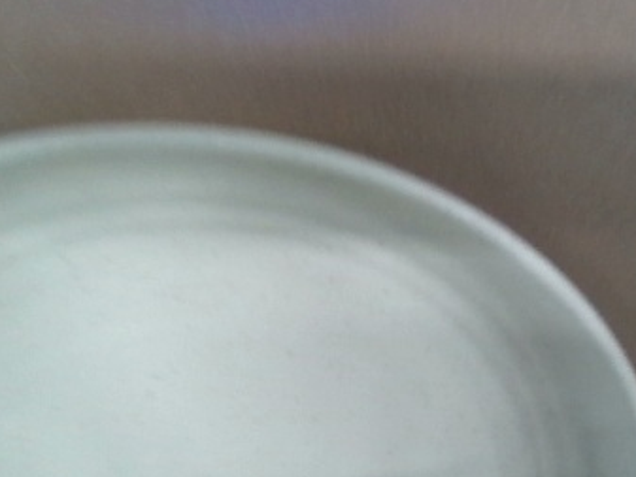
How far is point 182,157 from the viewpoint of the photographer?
0.395 ft

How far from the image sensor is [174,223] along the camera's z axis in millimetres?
134

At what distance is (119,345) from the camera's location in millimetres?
143

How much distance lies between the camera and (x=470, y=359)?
0.488ft

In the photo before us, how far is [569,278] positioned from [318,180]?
6.3 centimetres

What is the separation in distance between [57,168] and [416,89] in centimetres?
6.4

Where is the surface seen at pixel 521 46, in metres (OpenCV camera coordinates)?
(0.039, -0.036, 0.139)

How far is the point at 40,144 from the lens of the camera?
0.12 meters

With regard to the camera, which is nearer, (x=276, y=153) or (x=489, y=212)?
(x=276, y=153)

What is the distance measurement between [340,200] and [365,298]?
0.93 inches

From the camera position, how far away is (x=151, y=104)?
0.448 feet

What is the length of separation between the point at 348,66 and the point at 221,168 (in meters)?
0.03

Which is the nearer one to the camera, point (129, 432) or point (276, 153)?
point (276, 153)

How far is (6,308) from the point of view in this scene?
13.7 cm

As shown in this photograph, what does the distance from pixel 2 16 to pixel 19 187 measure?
0.03 metres

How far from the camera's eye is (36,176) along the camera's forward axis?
120mm

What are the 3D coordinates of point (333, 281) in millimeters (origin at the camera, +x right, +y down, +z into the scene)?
(3, 9, 142)

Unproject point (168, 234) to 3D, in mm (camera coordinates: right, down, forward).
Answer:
(-26, 0, 135)

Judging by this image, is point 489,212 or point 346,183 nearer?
point 346,183

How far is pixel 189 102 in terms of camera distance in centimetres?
13.7

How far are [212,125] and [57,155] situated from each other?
0.101ft
